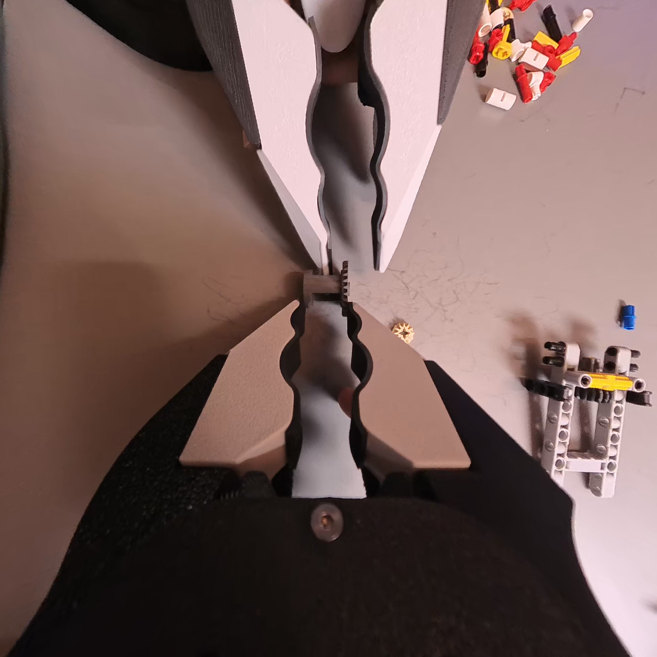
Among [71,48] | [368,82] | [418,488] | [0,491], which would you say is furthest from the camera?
[71,48]

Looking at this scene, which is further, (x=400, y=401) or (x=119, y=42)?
(x=119, y=42)

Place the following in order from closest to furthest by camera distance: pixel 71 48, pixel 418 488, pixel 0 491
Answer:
pixel 418 488, pixel 0 491, pixel 71 48

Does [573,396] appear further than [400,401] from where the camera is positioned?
Yes

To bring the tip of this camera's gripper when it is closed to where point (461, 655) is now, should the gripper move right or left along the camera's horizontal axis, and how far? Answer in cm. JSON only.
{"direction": "right", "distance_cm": 1.8}

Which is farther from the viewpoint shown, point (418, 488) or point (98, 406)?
point (98, 406)

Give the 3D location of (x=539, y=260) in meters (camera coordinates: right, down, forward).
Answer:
(0.135, -0.043, 0.176)

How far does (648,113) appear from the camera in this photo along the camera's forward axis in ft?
0.647

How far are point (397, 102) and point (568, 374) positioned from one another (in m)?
0.159

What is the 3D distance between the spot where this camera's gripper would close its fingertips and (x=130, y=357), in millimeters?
107

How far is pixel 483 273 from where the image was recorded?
0.561 feet

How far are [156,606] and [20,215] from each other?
19.7 centimetres

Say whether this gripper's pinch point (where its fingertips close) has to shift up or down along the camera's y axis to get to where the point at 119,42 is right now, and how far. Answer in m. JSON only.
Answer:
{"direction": "up", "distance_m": 0.150}

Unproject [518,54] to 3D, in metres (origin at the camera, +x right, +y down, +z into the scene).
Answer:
(0.127, -0.183, 0.184)

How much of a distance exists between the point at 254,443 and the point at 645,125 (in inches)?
12.79

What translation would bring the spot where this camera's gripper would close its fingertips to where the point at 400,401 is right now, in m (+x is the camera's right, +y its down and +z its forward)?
(0.020, 0.035, -0.075)

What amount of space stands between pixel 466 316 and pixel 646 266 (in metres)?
0.135

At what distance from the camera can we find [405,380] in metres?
0.085

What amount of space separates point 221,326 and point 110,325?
0.183 feet

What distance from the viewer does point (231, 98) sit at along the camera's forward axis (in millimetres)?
99

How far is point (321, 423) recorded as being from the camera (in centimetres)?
15.1

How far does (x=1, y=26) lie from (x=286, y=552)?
0.286 meters

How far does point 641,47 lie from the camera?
20.2 centimetres

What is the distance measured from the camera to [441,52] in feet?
0.309

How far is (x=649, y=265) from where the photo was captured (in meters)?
0.185

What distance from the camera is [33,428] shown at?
135 mm

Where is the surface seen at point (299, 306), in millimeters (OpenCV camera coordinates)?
(-13, -10, 124)
